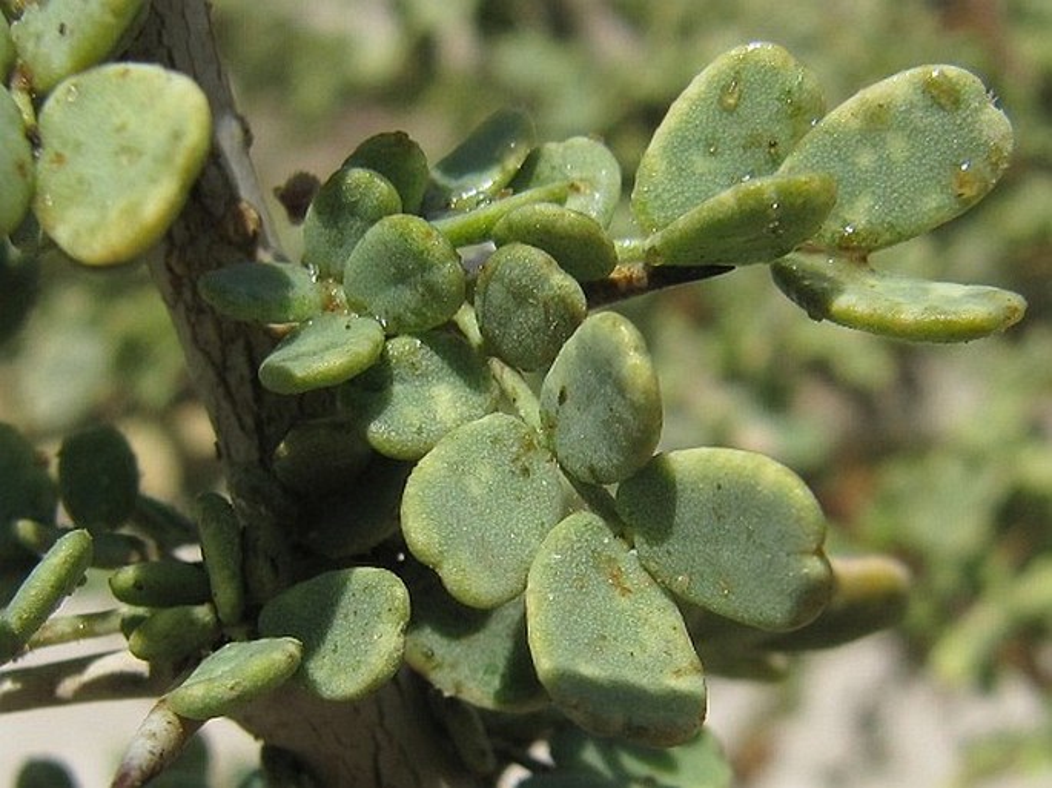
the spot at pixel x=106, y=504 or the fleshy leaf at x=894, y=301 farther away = The spot at pixel x=106, y=504.
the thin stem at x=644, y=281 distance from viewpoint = 11.8 cm.
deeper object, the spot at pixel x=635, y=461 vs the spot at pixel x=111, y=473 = The spot at pixel x=111, y=473.
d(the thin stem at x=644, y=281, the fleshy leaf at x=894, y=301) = 1.2 cm.
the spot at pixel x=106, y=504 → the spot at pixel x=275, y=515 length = 1.7 cm.
